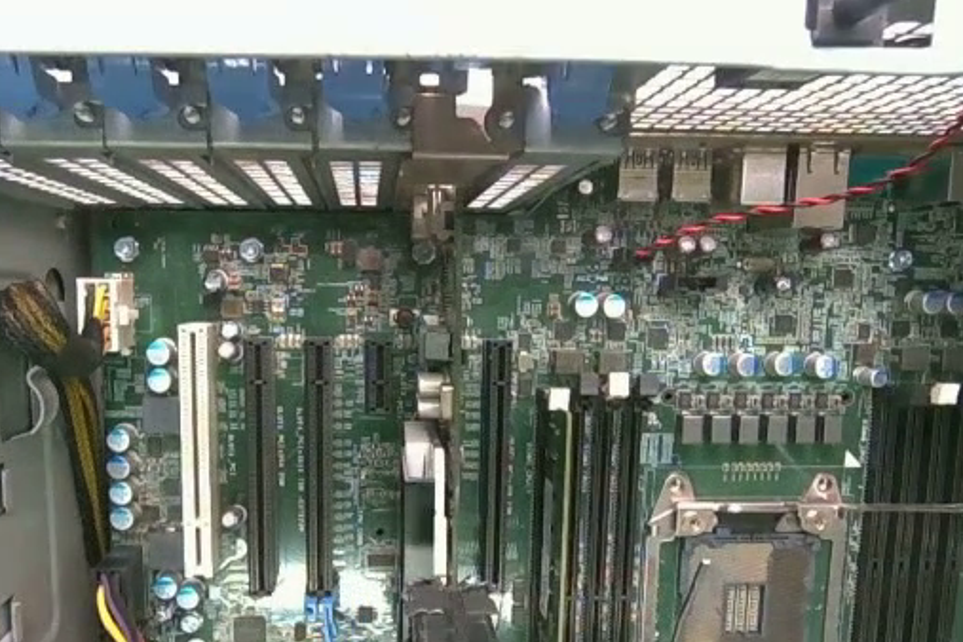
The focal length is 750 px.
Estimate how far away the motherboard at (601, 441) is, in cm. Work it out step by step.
True span ~ 27.1 cm
Endpoints: (109, 429), (874, 449)
Span in the image = sqrt((874 - 109)**2 + (449 - 429)**2) = 765 px
Distance = focal length * true span / span in the image = 750 * 27.1 / 765 = 26.6 cm
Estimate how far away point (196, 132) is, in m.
0.143
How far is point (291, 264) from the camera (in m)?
0.253
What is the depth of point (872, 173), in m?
0.248
